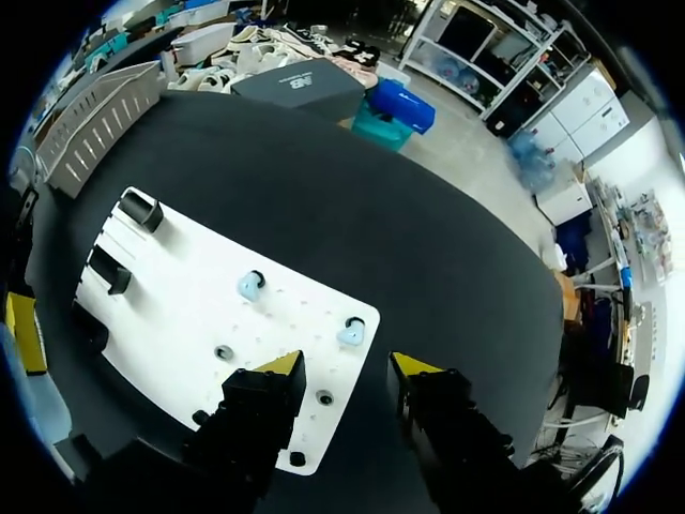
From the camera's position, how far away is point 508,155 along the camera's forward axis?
6.092 ft

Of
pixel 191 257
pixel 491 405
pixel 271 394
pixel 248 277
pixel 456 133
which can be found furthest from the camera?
pixel 456 133

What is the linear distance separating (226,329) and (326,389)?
8.7 centimetres

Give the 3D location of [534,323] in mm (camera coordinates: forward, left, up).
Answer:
(240, -275, -81)

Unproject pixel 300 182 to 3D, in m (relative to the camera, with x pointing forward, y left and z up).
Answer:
(0.204, 0.045, 0.083)

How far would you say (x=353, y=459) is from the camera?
0.144m

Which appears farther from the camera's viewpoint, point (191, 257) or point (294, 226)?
point (294, 226)

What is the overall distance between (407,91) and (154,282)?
4.248 feet

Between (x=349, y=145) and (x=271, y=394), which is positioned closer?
(x=271, y=394)

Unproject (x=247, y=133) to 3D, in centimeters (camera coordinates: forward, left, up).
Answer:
(20.7, 11.4, 15.6)

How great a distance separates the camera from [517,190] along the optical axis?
1666mm

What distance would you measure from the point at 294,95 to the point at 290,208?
434mm

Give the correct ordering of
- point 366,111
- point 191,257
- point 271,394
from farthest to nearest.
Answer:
point 366,111 > point 191,257 > point 271,394

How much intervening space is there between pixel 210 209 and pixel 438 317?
23.6cm

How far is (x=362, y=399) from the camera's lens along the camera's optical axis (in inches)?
6.39

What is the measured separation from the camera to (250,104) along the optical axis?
0.730ft

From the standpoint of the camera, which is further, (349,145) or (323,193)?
(349,145)

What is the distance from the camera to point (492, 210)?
1431 millimetres

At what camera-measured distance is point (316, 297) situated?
0.557 ft

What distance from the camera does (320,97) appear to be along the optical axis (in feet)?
1.439

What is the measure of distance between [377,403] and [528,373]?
23.7cm

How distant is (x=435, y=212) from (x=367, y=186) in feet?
0.269

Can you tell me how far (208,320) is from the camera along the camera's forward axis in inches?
5.65
